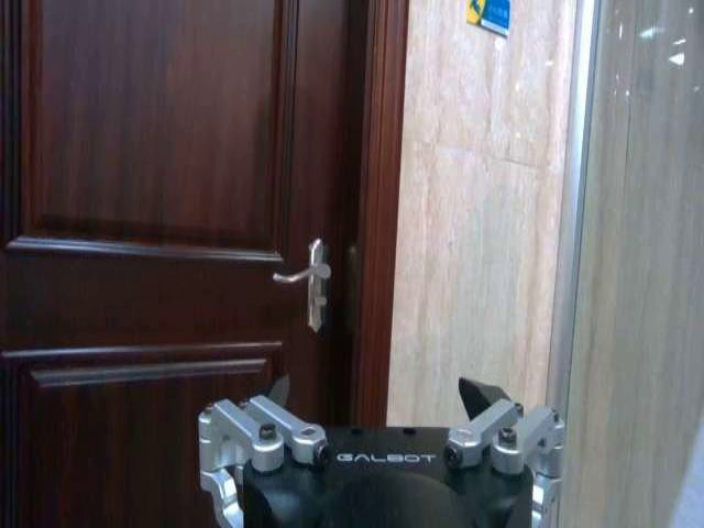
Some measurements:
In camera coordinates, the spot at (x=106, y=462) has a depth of 638 millimeters.
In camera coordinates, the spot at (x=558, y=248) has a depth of 924 millimeters.
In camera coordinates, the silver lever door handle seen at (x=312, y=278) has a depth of 745 millimeters.
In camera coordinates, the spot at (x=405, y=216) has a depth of 741 millimeters.
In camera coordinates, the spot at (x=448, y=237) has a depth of 784 millimeters.
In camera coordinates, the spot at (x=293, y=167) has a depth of 739 millimeters.
